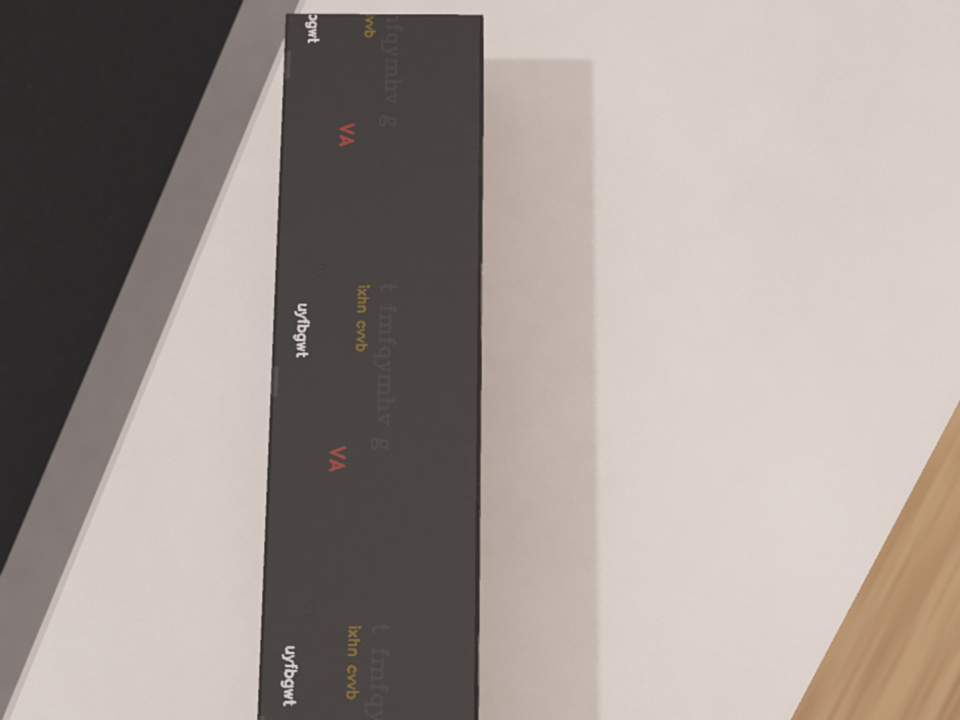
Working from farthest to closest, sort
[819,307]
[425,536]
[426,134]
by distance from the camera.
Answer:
[819,307], [426,134], [425,536]

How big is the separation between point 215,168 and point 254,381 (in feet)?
2.66

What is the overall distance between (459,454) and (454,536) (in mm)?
16

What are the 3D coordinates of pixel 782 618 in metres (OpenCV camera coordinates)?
(0.065, 0.056, 0.376)

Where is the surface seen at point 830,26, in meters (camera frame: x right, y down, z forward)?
(0.083, -0.079, 0.412)

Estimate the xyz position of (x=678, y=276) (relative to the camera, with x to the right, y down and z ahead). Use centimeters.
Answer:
(4.5, -1.9, 39.6)

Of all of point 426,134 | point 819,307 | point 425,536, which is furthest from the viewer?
point 819,307

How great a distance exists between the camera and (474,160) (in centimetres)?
36.3

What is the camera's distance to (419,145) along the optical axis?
364mm

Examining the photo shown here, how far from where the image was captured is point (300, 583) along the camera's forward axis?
13.40 inches

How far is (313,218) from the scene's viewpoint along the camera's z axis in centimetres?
36.0

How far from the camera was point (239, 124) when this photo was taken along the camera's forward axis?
3.894ft

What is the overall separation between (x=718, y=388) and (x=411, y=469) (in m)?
0.08

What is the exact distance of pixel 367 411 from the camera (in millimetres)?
349

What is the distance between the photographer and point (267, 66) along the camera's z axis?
1.20 metres

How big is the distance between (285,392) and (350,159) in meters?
0.05

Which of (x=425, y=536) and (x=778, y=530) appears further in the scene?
(x=778, y=530)

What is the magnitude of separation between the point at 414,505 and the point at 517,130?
10.5 centimetres

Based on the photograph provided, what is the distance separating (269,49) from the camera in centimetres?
120.1

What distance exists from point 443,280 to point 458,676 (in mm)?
80

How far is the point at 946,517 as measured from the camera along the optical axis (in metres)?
0.38

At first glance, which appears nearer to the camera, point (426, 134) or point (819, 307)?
point (426, 134)
